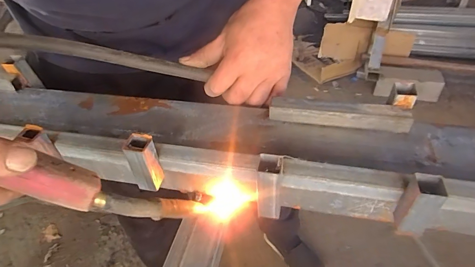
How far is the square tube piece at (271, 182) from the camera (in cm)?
27.7
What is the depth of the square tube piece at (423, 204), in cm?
24.8
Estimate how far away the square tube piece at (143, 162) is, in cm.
29.3
